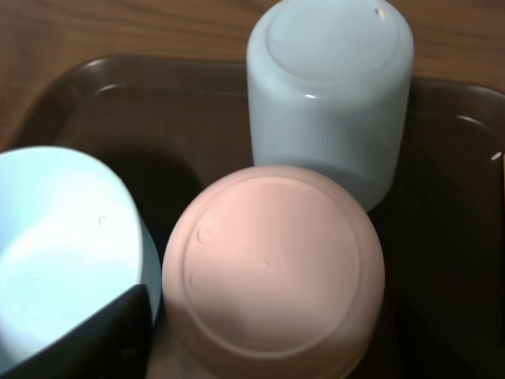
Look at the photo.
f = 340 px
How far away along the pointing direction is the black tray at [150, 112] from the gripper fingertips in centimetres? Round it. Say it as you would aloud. Fourteen centimetres
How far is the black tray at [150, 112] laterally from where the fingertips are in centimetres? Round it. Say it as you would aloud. Left by eight centimetres
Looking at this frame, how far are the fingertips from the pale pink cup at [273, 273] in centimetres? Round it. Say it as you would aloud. Two centimetres
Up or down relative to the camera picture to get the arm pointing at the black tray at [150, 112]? Up
